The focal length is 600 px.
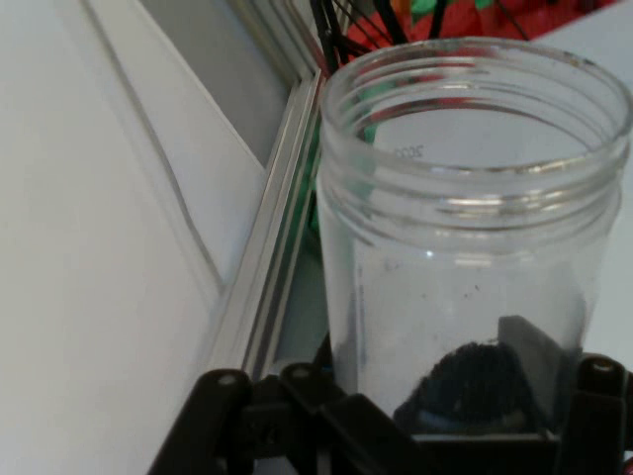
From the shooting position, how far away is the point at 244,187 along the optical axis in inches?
35.00

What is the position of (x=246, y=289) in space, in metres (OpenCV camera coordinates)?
(-0.084, 0.063, 0.720)

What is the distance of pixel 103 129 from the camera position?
67.3 cm

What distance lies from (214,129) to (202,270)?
0.748 ft

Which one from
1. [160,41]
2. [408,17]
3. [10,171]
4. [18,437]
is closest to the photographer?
[18,437]

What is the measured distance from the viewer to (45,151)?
0.595m

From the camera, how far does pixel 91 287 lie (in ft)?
1.969

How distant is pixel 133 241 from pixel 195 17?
0.411 m

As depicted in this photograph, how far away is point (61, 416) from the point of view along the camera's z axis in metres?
0.533

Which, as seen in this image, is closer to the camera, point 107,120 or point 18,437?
point 18,437

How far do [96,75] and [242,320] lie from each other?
324 millimetres

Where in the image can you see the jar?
(475, 247)

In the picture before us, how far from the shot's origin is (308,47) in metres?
1.097

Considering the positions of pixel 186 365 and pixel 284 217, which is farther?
pixel 284 217

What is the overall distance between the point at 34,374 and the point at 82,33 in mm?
387

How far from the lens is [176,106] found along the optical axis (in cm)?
80.2

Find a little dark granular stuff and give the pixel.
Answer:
[475, 387]

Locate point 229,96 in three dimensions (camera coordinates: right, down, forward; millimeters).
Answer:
(-134, -218, 928)

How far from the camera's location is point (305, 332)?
88.9 centimetres
